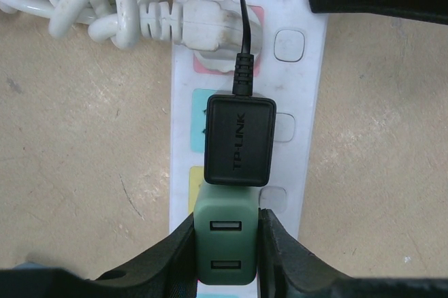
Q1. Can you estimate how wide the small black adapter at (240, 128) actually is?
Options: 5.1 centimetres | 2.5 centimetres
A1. 2.5 centimetres

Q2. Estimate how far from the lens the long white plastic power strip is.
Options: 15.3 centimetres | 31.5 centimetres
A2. 15.3 centimetres

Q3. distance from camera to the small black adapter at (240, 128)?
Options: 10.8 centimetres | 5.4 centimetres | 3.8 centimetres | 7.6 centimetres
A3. 10.8 centimetres

